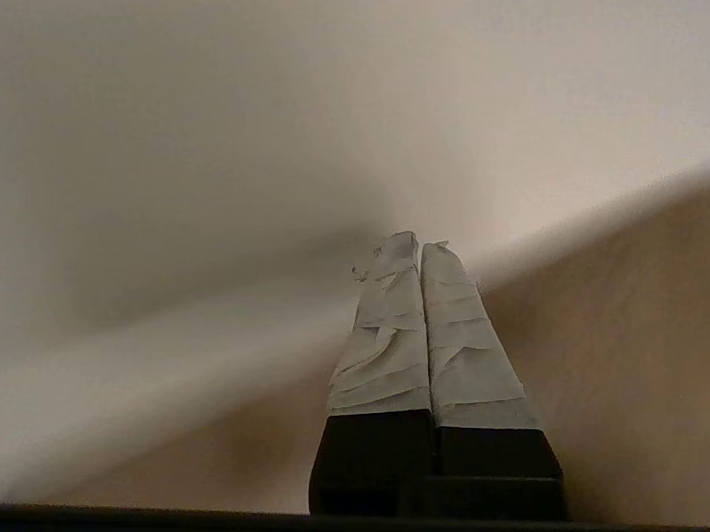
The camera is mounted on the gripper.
Out of the surface at (255, 434) and the surface at (151, 351), the one further from the camera is the surface at (255, 434).
Out of the surface at (697, 298) and the surface at (303, 276), the one further from the camera is the surface at (697, 298).
Out of the surface at (50, 416) and the surface at (677, 304), the one further from the camera is the surface at (677, 304).
The surface at (156, 360) appears at a camera distance of 22.4 inches.
The surface at (156, 360) lies at a distance from the surface at (151, 351) of about 0.5 inches.
The 3D distance between the surface at (303, 276) and the surface at (50, 416) comes to 12.5 inches.
